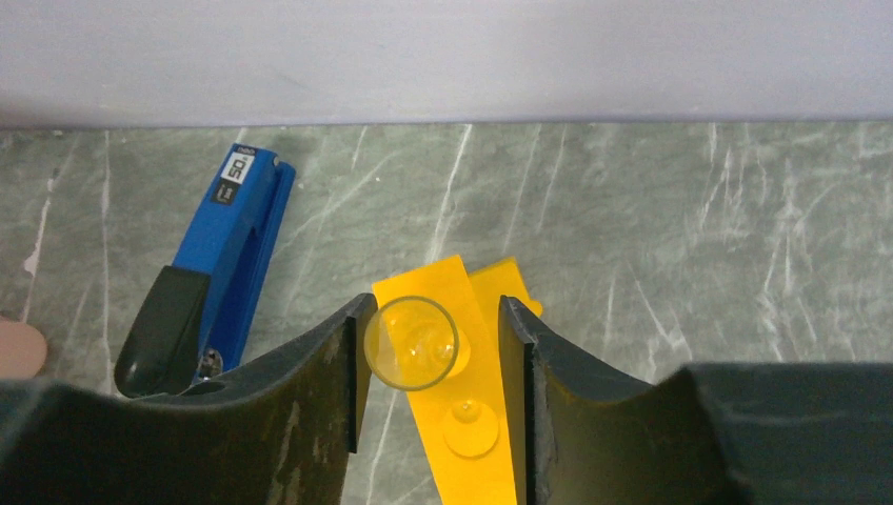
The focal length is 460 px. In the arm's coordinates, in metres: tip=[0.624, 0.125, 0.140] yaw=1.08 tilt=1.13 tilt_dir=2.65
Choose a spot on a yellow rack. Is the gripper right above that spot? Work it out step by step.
Yellow rack: pixel (474, 442)
Going straight down, the gripper lands at: (440, 317)
Offset right in the image ≈ 0.012 m
Offset up in the image ≈ -0.047 m
Image right, in the arm's axes = (cos(yaw), sin(yaw)) = (cos(1.08), sin(1.08)) = (0.471, 0.882)
Image up, in the arm's axes = (-sin(yaw), cos(yaw)) = (-0.882, 0.471)
Move = offset right · image right + offset up · image up = 0.012 · (0.471, 0.882) + (-0.047) · (-0.882, 0.471) = (0.047, -0.012) m
Goal = tip + move = (0.624, 0.125) + (0.047, -0.012) = (0.671, 0.113) m
Length of the move = √(0.047² + (-0.012)²) = 0.049 m
Lined up (within 0.02 m)? 0.049 ≥ 0.02, so no
